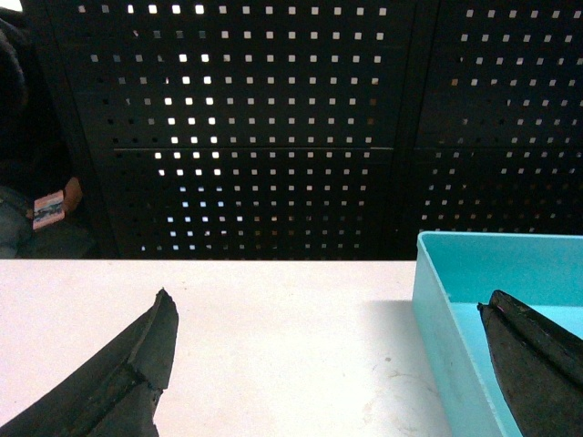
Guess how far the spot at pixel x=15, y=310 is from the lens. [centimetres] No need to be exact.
45 cm
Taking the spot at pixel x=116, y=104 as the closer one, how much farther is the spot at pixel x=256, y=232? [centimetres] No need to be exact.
15 cm
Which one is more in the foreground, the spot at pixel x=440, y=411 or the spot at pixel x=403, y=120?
the spot at pixel x=440, y=411
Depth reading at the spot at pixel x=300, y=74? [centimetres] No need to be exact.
64 cm
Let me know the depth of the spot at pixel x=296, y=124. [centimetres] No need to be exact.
69 cm
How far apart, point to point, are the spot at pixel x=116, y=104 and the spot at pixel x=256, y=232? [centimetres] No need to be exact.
36 cm
